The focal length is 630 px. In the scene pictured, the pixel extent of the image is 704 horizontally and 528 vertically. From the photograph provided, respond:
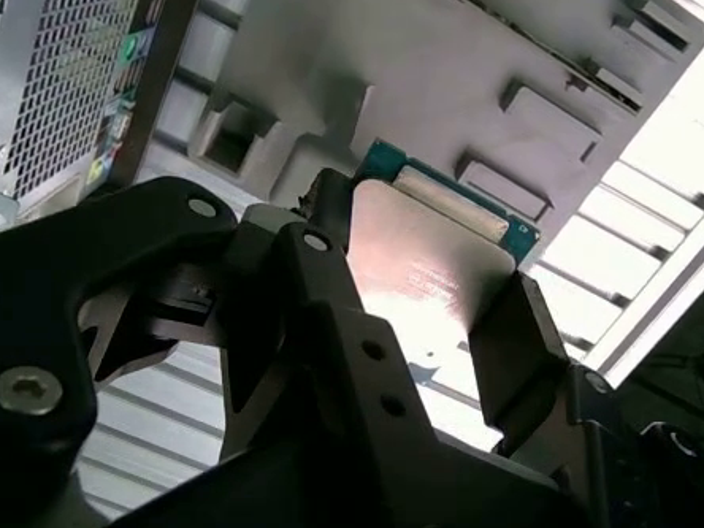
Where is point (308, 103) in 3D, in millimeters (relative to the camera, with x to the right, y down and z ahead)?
(-24, -89, 355)

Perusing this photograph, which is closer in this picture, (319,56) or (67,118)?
(67,118)

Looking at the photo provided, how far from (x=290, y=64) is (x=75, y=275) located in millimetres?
284

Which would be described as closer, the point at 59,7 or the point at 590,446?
the point at 590,446

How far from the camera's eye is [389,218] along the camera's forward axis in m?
0.149

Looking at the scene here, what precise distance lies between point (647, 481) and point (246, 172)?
27.4 centimetres

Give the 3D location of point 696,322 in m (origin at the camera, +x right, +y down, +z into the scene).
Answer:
(0.755, 0.128, 1.332)

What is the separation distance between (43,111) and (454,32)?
0.664 feet

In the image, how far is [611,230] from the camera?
0.383m

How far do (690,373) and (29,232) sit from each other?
1438mm

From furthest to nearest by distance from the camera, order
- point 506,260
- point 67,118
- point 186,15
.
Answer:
point 186,15
point 67,118
point 506,260

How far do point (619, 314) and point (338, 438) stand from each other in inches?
14.97

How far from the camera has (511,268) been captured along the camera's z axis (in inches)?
6.15

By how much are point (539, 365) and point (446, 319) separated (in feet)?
0.110

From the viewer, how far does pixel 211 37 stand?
34.8 centimetres

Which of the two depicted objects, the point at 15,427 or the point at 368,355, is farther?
the point at 368,355

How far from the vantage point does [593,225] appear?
383 mm

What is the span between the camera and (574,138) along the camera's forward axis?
344 mm

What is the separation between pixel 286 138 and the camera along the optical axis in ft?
1.196

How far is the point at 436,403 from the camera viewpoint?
1.483ft

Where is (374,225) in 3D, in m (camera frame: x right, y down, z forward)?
(0.006, -0.009, 0.148)

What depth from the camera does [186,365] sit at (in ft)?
1.478

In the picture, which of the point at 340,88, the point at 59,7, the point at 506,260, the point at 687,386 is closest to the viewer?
the point at 506,260
